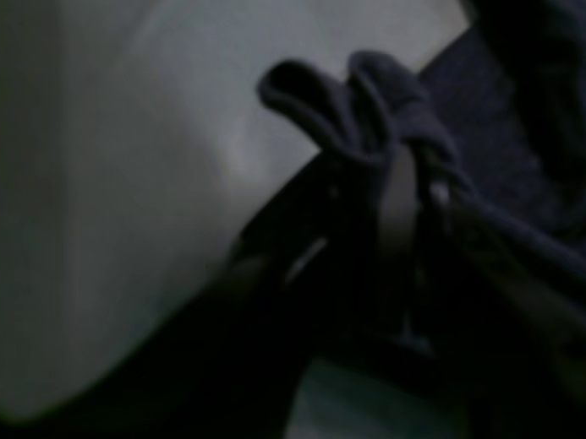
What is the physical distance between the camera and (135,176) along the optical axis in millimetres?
202

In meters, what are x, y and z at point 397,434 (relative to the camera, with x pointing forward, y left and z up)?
(0.183, -0.042, -0.086)

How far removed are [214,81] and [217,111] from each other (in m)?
0.014

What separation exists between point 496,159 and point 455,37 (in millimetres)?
62

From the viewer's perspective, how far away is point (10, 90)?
0.209 meters

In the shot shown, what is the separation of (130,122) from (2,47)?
0.062 meters

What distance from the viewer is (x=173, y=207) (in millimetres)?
199

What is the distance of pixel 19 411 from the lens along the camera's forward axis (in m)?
0.191

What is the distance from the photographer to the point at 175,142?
20.3 centimetres

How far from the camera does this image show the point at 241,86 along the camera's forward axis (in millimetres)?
206

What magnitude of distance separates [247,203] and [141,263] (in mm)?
47

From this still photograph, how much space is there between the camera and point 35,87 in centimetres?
20.9

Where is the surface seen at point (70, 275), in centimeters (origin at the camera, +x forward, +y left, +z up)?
(19.7, 8.4, -2.1)

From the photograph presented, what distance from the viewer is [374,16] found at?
0.685 ft

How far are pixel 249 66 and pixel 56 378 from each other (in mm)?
145

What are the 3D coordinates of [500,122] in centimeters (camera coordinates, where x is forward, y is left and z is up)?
(19.8, -9.5, 4.5)

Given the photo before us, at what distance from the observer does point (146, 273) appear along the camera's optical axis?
0.643ft

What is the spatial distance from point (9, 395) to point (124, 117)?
113 mm
